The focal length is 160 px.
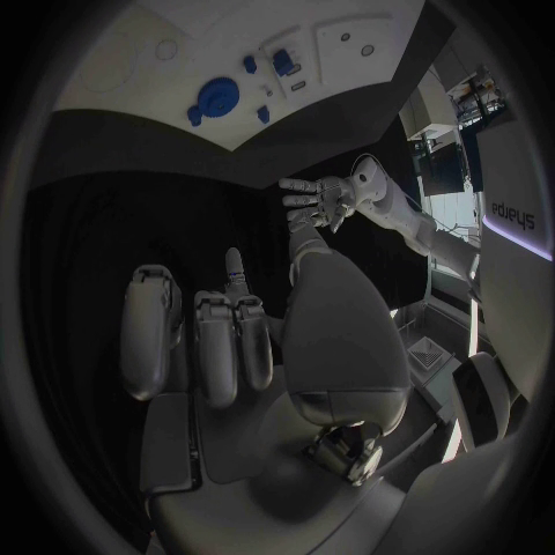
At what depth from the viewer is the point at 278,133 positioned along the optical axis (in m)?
0.328

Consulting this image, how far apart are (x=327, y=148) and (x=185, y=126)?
20.42 inches

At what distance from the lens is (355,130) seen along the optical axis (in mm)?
384

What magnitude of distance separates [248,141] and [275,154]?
0.153 m

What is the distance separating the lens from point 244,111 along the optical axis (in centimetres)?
21.5

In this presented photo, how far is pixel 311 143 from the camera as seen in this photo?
17.22 inches

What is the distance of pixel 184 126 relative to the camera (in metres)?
0.184

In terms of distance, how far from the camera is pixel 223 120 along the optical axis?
0.714 ft

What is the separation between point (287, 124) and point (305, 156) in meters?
0.266

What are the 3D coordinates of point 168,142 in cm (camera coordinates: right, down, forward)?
(-19.0, -19.5, 20.1)

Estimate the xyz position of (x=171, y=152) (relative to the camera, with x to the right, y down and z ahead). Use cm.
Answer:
(-20.1, -19.8, 22.9)

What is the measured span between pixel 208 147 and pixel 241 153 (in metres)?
0.108

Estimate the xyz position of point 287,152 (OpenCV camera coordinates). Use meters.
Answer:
(0.045, -0.333, 0.451)

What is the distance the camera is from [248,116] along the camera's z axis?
0.231 m

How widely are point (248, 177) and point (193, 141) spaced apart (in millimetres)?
329

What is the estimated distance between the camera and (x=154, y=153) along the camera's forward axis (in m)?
0.202

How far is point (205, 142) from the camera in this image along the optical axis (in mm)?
258
